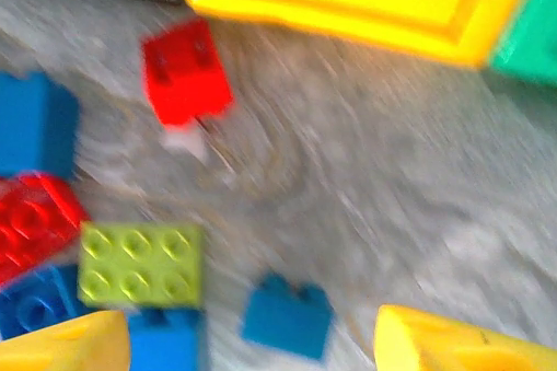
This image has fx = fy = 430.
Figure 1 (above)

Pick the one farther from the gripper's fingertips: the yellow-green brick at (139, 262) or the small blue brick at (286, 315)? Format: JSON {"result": "yellow-green brick"}
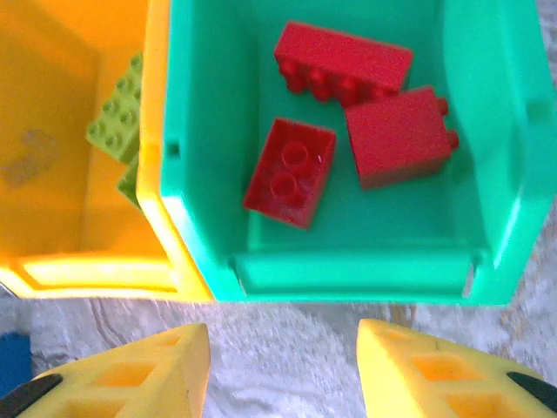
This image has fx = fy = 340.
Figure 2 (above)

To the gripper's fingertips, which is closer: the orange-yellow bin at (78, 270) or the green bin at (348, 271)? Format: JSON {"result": "green bin"}
